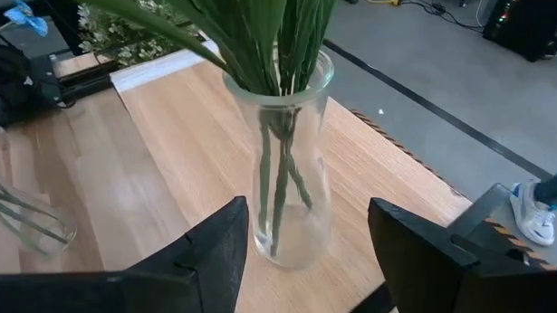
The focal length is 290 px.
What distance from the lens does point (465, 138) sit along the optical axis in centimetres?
162.9

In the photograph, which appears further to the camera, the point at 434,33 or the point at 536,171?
the point at 434,33

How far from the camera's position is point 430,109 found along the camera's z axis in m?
1.808

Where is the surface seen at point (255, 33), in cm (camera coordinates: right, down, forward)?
(-0.7, -3.9, 9.2)

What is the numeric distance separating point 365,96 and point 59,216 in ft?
5.944

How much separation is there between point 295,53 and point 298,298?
15.5 cm

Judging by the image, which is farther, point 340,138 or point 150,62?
point 150,62

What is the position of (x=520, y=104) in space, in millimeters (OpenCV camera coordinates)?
(1525, -329, 1792)

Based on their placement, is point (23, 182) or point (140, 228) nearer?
point (140, 228)

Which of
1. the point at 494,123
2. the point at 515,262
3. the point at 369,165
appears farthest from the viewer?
the point at 494,123

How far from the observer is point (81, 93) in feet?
1.977

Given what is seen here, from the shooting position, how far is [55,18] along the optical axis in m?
0.898

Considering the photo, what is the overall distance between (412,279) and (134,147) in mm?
514

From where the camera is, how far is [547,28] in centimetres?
195.7

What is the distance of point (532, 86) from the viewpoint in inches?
75.01

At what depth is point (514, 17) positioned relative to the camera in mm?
2110

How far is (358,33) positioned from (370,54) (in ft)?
1.138

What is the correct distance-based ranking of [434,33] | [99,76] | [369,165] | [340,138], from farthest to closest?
[434,33] → [99,76] → [340,138] → [369,165]

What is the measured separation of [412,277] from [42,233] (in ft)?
1.611

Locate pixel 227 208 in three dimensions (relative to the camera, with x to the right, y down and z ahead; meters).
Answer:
(-0.016, 0.017, 0.095)

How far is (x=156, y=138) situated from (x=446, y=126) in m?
1.801

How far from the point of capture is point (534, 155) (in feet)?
4.997

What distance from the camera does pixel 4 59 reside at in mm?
518
